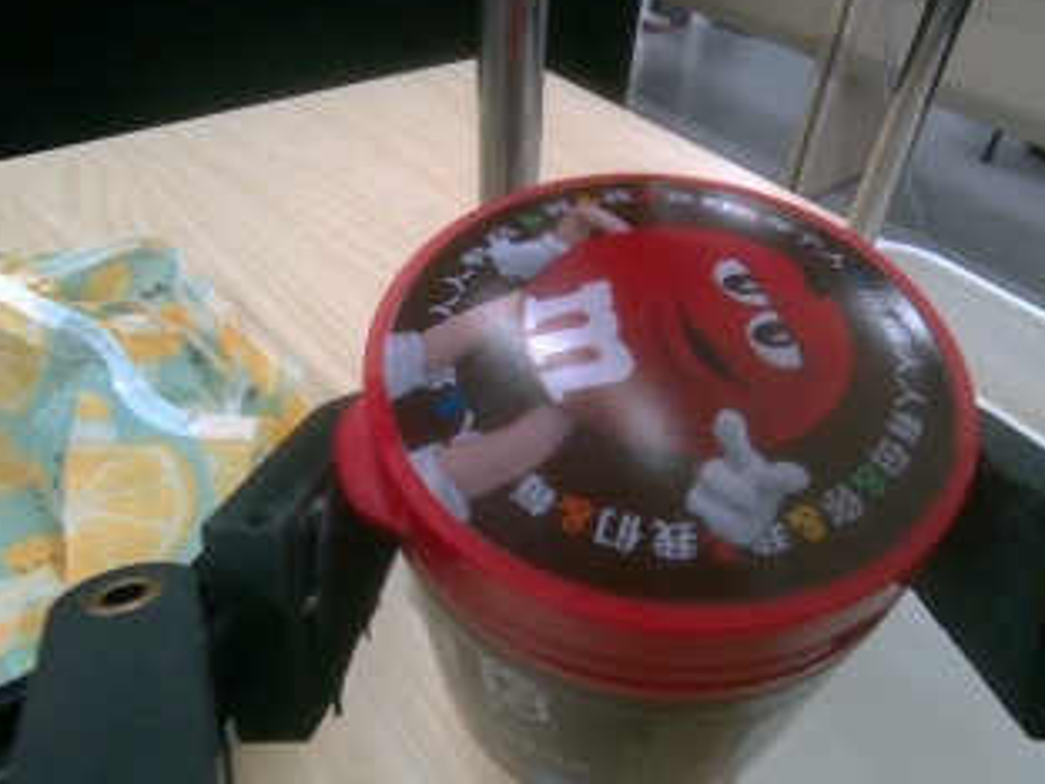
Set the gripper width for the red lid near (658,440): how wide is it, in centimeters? approx. 6.1 centimeters
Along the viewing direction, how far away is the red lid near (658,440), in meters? approx. 0.072 meters
